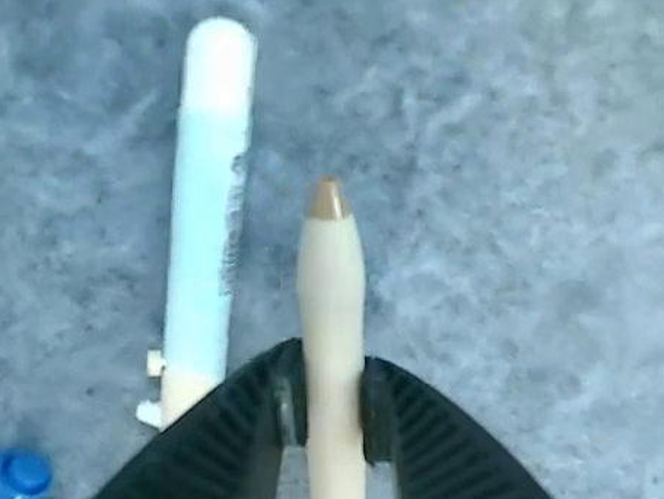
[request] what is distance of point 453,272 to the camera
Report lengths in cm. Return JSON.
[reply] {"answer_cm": 13.6}
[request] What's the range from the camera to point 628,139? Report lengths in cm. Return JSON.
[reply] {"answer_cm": 12.7}
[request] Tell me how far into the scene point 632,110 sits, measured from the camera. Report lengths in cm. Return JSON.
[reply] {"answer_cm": 12.5}
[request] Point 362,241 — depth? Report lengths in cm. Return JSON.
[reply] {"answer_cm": 13.4}
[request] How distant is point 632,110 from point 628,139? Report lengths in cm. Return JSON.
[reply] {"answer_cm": 0.6}
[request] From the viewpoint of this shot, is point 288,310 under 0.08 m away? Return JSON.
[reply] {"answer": false}
